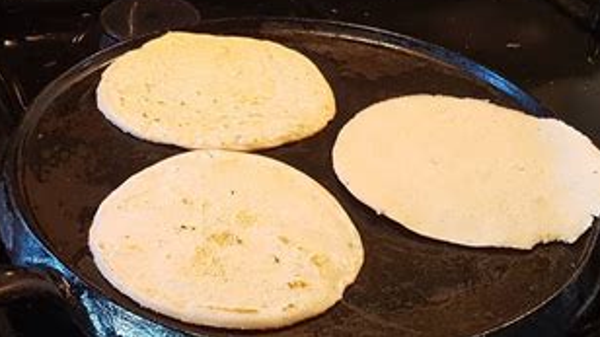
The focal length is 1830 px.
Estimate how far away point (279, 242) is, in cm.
83.9
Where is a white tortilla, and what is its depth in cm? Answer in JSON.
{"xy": [474, 172], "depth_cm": 89.2}
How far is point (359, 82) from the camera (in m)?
0.97
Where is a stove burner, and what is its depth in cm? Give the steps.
Pixel: (145, 16)
Edge pixels: (100, 24), (197, 10)
Apparent size = sqrt((197 - 100)^2 + (24 - 10)^2) = 98 px
True size ≈ 5.6 cm
Depth = focal length * true size / apparent size = 1830 * 5.6 / 98 = 104.6 cm
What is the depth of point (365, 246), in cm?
84.5
